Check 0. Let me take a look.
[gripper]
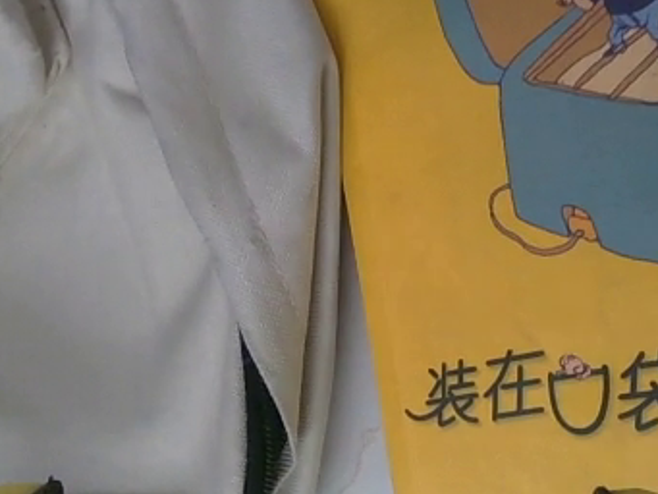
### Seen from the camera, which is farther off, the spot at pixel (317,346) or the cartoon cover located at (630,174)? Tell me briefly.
The spot at pixel (317,346) is the more distant one.

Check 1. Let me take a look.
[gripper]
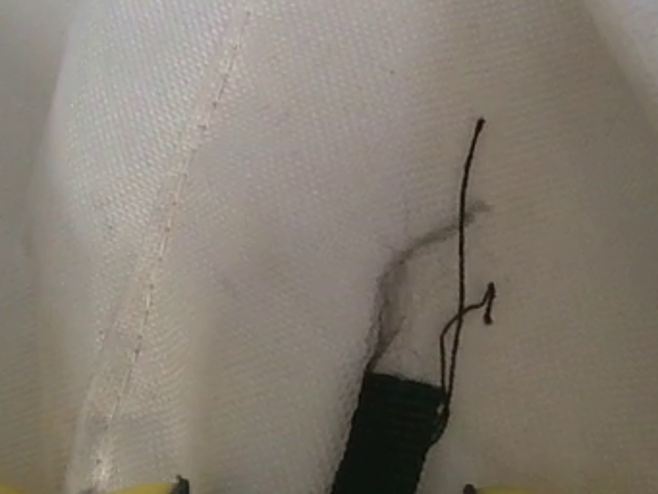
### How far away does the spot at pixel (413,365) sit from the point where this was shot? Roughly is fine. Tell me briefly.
That's 10 cm.

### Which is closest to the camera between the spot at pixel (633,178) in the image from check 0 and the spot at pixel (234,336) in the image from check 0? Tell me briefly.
The nearer one is the spot at pixel (633,178) in the image from check 0.

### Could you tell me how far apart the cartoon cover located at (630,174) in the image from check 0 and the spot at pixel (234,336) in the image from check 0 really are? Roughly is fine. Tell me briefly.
About 10 cm apart.

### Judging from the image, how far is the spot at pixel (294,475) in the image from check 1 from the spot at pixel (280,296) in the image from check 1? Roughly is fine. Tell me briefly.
roughly 2 cm

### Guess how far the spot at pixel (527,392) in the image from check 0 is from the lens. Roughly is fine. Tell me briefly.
The depth is 16 cm.

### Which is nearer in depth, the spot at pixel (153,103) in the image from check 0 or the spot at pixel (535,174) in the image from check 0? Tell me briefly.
I'd say the spot at pixel (535,174) in the image from check 0.

